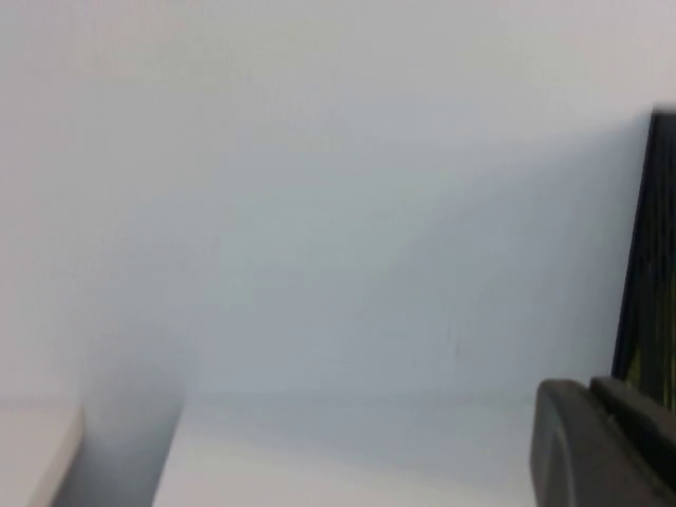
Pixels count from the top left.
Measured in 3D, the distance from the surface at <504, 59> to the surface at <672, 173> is 0.171 m.
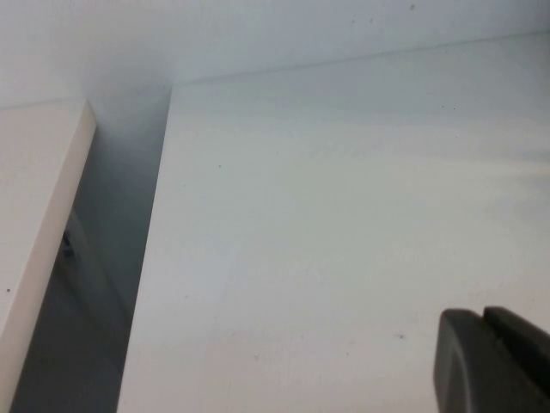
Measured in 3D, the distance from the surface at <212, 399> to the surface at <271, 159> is 0.227 m.
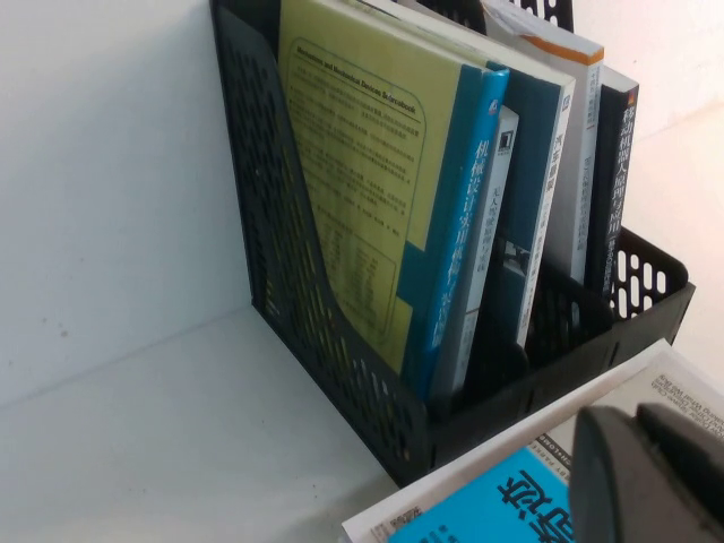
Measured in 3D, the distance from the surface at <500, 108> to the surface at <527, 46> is 0.085 m.
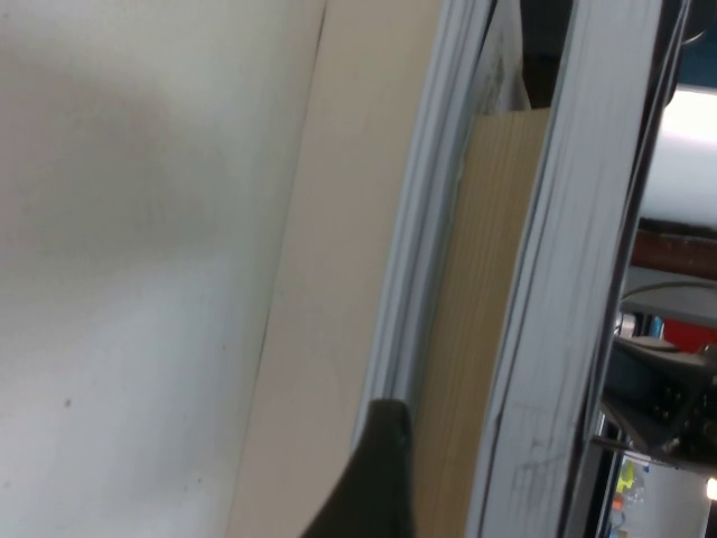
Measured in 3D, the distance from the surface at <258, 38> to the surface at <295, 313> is 0.075 m.
